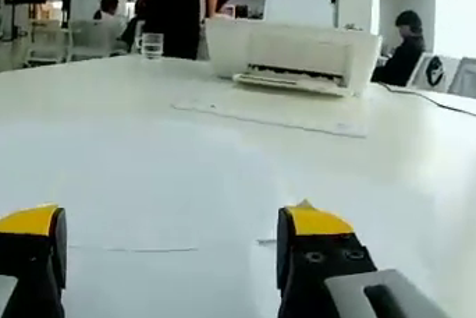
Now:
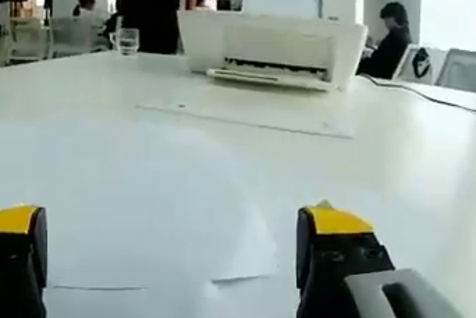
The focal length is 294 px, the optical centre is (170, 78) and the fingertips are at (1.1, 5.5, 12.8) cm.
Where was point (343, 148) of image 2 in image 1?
[359, 148]
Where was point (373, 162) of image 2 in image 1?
[386, 159]
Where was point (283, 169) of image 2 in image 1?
[306, 162]
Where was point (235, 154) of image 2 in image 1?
[265, 149]
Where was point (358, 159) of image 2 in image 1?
[373, 158]
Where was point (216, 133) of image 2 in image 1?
[242, 132]
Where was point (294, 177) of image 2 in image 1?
[312, 172]
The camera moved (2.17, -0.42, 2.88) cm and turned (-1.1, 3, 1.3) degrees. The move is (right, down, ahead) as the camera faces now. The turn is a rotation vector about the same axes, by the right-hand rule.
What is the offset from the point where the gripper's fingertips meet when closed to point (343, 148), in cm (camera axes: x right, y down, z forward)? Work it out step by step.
Same point in image 1: (359, 148)
Lens distortion: too large to triangulate
Depth by eye ≈ 26.8 cm
Right of the camera ≈ 18.4 cm
Down from the camera ≈ 7.5 cm
From the fingertips = (right, down, depth) - fingertips = (18.4, 7.5, 26.8) - (1.1, 5.5, 12.8) = (17.3, 2.0, 14.0) cm
Between the fingers? no
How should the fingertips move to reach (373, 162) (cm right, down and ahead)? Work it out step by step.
Same point in image 1: (386, 159)
Lens distortion: too large to triangulate
Depth by eye ≈ 23.0 cm
Right of the camera ≈ 20.0 cm
Down from the camera ≈ 8.3 cm
From the fingertips = (right, down, depth) - fingertips = (20.0, 8.3, 23.0) - (1.1, 5.5, 12.8) = (18.9, 2.8, 10.2) cm
Between the fingers? no
